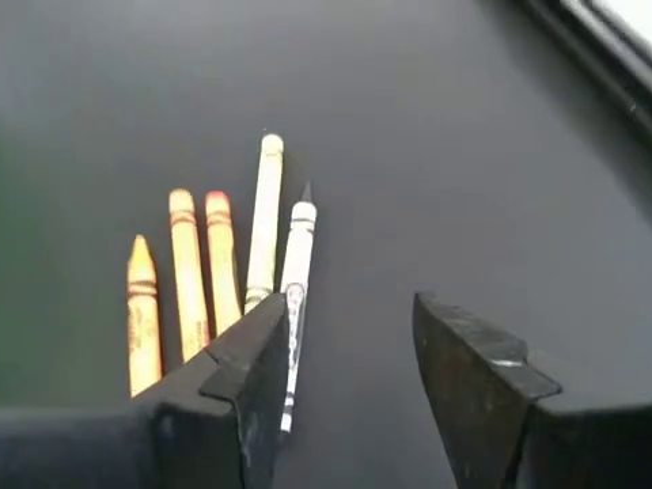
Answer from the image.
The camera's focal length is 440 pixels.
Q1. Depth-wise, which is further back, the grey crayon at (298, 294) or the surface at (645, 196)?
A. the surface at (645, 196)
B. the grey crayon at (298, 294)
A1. A

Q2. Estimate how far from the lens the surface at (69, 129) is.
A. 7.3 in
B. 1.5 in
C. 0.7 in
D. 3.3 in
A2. A

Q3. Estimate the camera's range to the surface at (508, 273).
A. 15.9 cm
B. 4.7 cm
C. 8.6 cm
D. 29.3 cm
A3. A

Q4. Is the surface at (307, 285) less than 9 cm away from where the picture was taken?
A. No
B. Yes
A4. A

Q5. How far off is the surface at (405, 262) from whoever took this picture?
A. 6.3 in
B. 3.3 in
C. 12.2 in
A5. A

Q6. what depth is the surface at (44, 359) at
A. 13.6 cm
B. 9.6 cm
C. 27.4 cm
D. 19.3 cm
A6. A

